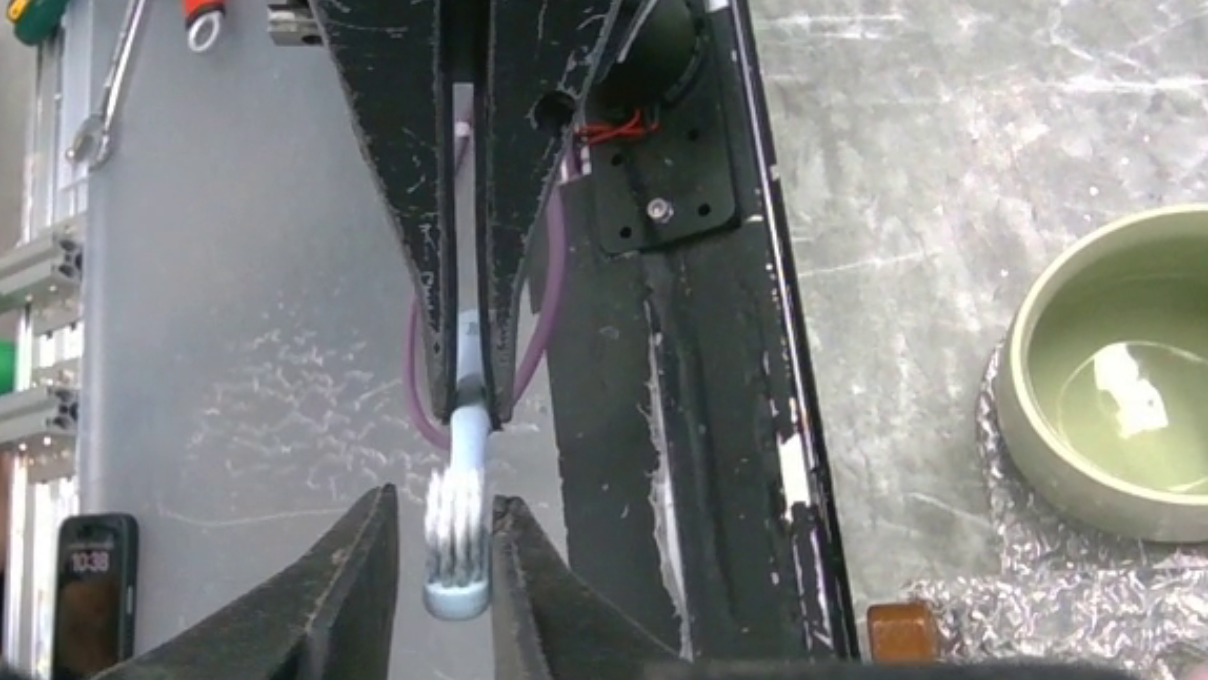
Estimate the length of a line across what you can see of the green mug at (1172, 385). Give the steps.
Physical size ≈ 10.5 cm
Edge pixels: (1172, 207), (1172, 542)
Apparent size = 542 - 207 = 335 px
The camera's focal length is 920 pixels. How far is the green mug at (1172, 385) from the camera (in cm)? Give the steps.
Depth = focal length * physical size / apparent size = 920 * 10.5 / 335 = 28.8 cm
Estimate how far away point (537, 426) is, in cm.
47.0
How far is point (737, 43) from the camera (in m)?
0.447
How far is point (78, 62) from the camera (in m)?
0.753
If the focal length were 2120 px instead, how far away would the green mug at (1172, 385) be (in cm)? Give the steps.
Depth = focal length * physical size / apparent size = 2120 * 10.5 / 335 = 66.4 cm
